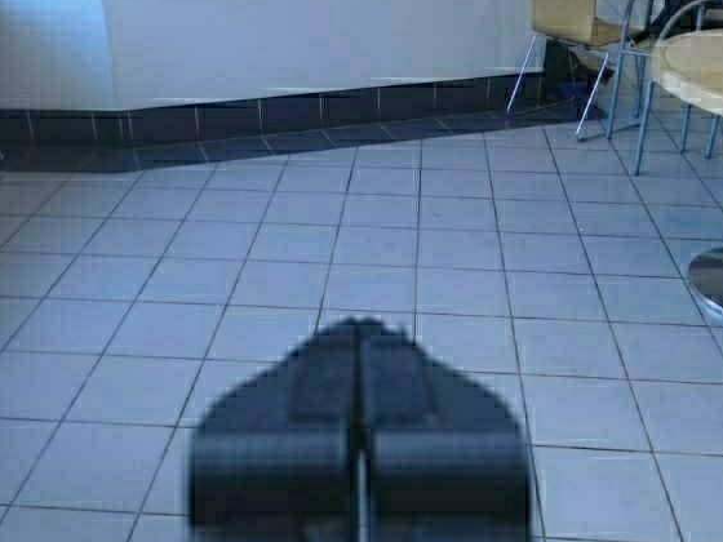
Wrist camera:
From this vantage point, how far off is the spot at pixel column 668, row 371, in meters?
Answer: 2.023 meters
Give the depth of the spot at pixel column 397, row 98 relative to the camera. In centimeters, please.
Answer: 349.3 centimeters
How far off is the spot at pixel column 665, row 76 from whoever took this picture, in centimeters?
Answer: 206.0 centimeters
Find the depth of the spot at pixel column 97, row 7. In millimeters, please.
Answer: 3045 millimeters
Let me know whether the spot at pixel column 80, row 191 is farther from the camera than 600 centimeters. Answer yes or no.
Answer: no
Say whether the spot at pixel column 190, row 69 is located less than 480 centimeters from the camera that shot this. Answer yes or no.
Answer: yes
